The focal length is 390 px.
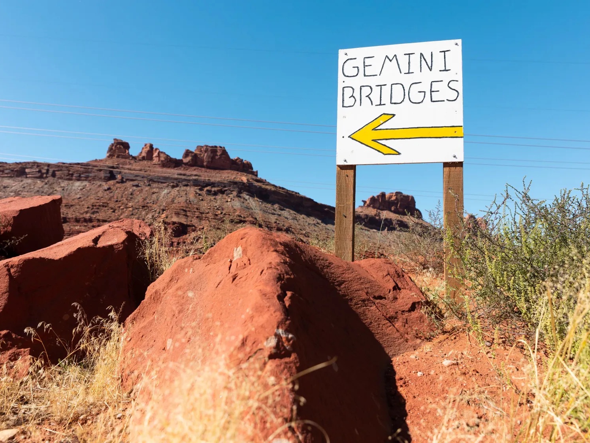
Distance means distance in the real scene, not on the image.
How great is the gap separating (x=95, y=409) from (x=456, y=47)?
4.30 meters

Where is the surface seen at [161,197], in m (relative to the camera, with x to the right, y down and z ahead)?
(-9.76, -1.78, 29.10)

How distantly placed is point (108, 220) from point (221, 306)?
2251cm

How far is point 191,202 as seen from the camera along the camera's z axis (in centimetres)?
2807

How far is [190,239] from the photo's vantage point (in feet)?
32.4

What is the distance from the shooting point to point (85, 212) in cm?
2291

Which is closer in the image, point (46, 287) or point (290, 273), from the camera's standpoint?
point (290, 273)

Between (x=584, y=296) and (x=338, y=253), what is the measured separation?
266cm

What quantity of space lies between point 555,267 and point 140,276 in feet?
13.4

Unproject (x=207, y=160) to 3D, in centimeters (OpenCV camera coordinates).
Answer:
(-1014, -706, 4605)

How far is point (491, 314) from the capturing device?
2.79m

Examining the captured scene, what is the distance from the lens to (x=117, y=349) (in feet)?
9.85

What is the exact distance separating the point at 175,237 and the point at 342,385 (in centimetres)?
1095

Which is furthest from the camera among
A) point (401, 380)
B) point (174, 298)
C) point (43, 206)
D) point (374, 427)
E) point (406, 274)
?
point (43, 206)

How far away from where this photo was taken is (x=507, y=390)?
205cm

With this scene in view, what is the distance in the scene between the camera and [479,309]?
2898mm

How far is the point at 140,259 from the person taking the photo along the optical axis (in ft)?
15.2

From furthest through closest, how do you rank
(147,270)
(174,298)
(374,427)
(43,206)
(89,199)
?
(89,199), (43,206), (147,270), (174,298), (374,427)

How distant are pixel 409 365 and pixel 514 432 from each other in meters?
0.76

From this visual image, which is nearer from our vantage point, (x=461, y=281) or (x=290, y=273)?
(x=290, y=273)

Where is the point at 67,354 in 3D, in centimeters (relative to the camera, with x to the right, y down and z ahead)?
(-199, 116, 350)

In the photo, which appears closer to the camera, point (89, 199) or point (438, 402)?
point (438, 402)

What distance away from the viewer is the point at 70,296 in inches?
147
